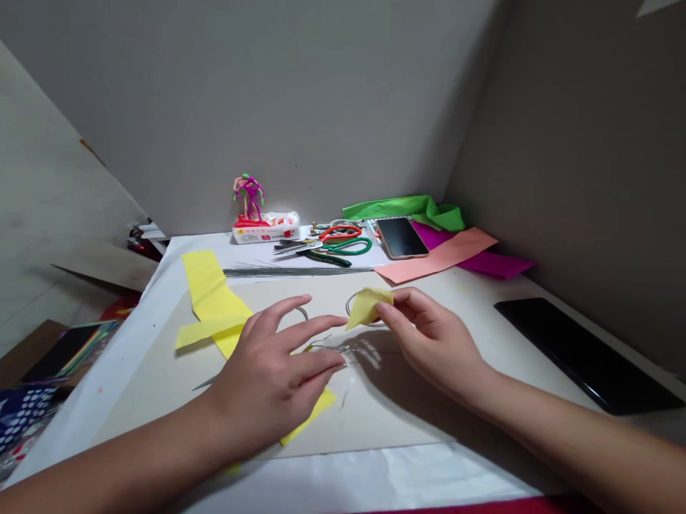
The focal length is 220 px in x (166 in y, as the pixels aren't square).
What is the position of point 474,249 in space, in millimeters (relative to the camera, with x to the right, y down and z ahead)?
(250, -20, 463)

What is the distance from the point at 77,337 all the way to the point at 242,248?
1235 mm

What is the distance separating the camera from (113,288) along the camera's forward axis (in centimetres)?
116.7

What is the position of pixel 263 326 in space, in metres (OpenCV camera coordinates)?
(-0.067, 0.078, 0.180)

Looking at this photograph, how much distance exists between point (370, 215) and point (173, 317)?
529mm

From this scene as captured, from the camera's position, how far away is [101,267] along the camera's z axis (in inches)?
45.88

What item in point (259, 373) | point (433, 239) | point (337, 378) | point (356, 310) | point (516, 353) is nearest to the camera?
point (259, 373)

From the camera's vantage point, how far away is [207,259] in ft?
1.590

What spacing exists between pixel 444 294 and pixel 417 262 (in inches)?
4.20

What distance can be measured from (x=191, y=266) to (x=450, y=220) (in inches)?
23.29

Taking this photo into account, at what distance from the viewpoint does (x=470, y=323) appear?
0.330 m

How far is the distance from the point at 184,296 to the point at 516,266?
583mm

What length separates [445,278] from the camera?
0.404 metres

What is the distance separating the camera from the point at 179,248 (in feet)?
1.747

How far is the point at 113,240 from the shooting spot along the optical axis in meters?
1.372

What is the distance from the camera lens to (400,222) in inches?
30.38

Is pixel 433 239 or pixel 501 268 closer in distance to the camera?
pixel 501 268

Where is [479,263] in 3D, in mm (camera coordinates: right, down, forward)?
(241, 15, 431)

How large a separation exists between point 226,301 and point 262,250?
202mm

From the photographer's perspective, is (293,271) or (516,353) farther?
(293,271)

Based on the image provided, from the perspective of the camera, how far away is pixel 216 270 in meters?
0.444

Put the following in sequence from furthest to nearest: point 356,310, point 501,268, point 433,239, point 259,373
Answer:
point 433,239
point 501,268
point 356,310
point 259,373
